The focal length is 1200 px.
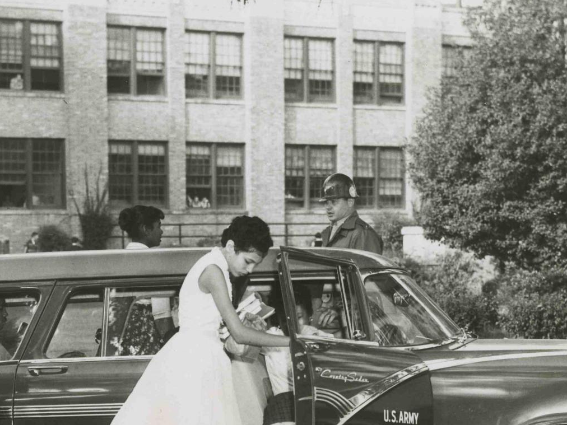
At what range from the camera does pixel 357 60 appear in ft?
132

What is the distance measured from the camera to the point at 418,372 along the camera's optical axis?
6.72 meters

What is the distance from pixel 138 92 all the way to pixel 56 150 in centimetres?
326

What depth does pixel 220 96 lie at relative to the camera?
3826cm

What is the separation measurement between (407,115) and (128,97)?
9.89 meters

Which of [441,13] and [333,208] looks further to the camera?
[441,13]

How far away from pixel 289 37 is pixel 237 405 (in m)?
33.2

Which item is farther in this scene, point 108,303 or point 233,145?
point 233,145

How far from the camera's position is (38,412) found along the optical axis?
6984mm

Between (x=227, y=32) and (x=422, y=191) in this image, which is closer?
(x=422, y=191)

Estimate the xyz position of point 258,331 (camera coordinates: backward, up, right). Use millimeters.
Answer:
(-6368, -634, -133)

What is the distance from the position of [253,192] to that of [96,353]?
102 feet

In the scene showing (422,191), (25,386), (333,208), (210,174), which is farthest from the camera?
(210,174)

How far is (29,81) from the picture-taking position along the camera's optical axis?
117ft

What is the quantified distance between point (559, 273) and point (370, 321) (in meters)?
16.3

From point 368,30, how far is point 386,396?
34.2 m

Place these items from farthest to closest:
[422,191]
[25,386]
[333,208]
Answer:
1. [422,191]
2. [333,208]
3. [25,386]

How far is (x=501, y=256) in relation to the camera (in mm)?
26220

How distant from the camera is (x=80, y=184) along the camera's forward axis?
118 feet

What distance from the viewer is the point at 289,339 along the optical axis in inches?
252

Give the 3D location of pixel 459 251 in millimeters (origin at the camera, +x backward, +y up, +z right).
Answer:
(-28100, -911, 4048)

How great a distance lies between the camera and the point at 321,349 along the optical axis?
6564 millimetres

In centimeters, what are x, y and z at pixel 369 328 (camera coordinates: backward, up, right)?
(-702, -67, 50)
